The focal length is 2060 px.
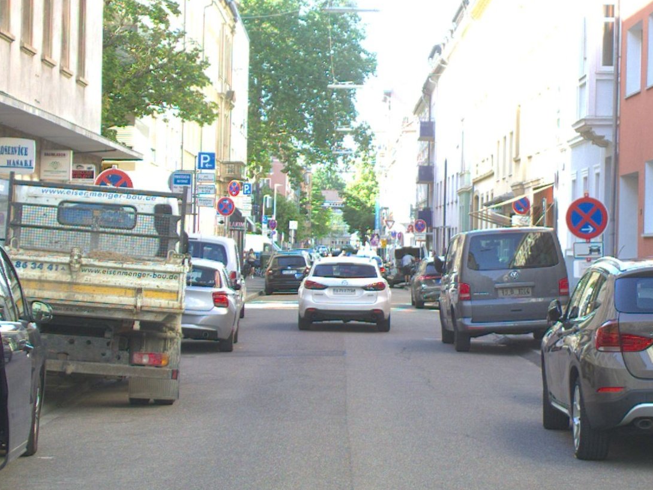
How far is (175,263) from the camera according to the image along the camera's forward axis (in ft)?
76.0

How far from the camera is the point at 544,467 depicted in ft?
49.7

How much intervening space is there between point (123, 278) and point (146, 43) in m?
41.4

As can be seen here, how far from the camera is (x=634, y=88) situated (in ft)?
141

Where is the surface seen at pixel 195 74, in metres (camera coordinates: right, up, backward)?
(-3.78, 4.91, -59.63)

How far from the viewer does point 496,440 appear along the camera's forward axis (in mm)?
16972

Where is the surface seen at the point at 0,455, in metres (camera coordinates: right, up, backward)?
(-2.00, -1.28, -12.65)

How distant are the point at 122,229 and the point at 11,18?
41.4 feet

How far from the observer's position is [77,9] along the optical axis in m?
42.8

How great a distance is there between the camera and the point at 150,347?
2041 cm

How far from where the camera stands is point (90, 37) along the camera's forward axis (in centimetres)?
4497

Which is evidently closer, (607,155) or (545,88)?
(607,155)

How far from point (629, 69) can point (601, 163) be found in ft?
22.6

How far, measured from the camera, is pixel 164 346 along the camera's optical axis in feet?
67.1

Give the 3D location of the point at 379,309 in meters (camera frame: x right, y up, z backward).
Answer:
(1.01, -1.23, -39.43)

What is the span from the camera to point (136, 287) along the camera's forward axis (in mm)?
19210

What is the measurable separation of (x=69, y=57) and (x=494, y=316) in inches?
511

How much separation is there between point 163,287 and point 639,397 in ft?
18.9

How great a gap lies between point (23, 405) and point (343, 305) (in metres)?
27.2
